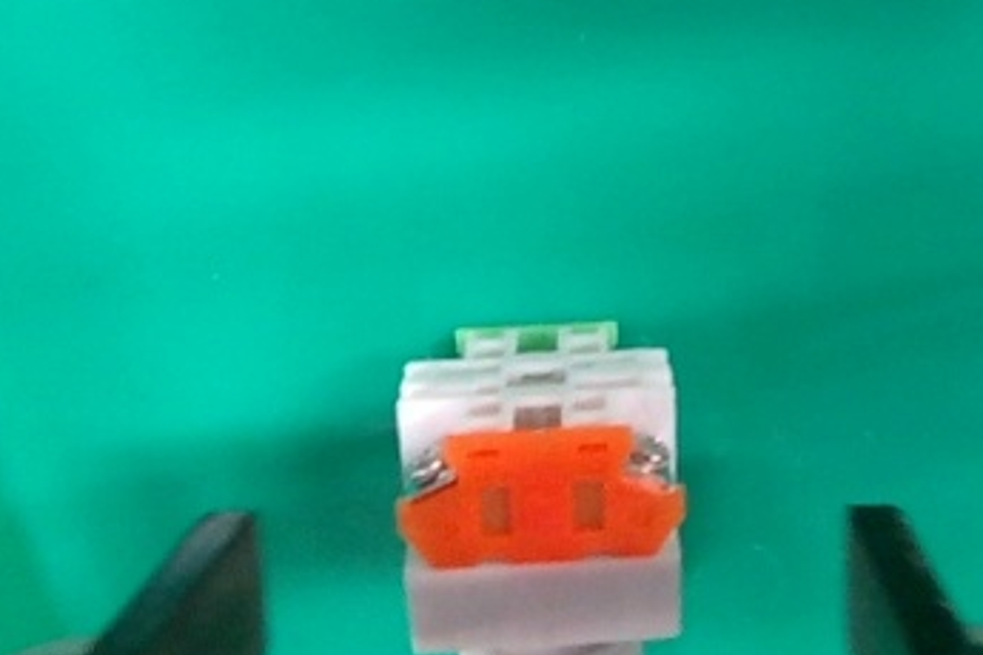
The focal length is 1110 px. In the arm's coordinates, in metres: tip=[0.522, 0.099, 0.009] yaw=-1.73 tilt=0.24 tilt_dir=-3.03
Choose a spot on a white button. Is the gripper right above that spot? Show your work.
White button: pixel (539, 536)
Spot straight below the gripper: (557, 591)
Offset right in the picture ≈ -0.002 m
Offset up in the picture ≈ 0.023 m
Picture right, in the arm's axes = (cos(yaw), sin(yaw)) = (cos(-1.73), sin(-1.73)) = (-0.159, -0.987)
Picture up, in the arm's axes = (-sin(yaw), cos(yaw)) = (0.987, -0.159)
Move = offset right × picture right + offset up × picture up = -0.002 × (-0.159, -0.987) + 0.023 × (0.987, -0.159) = (0.023, -0.002) m
Goal = tip + move = (0.522, 0.099) + (0.023, -0.002) = (0.545, 0.097) m
Length of the move = √(0.023² + (-0.002)²) = 0.023 m
Lined up (within 0.02 m)? 0.023 ≥ 0.02, so no
